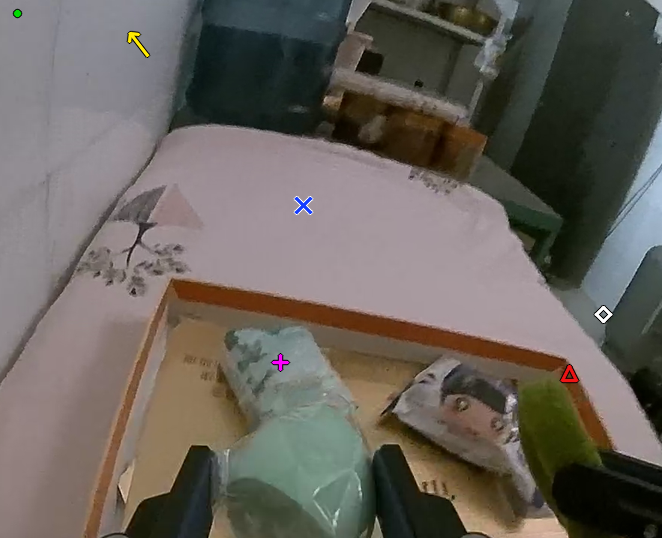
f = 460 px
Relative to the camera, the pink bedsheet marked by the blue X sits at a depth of 20.3 inches.
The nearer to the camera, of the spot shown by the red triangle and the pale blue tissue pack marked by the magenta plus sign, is the pale blue tissue pack marked by the magenta plus sign.
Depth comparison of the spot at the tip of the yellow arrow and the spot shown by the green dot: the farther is the spot at the tip of the yellow arrow.
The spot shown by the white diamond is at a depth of 79.8 inches.
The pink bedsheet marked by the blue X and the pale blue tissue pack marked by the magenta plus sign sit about 12.1 inches from each other.
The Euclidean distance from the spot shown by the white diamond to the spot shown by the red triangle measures 82.1 inches.
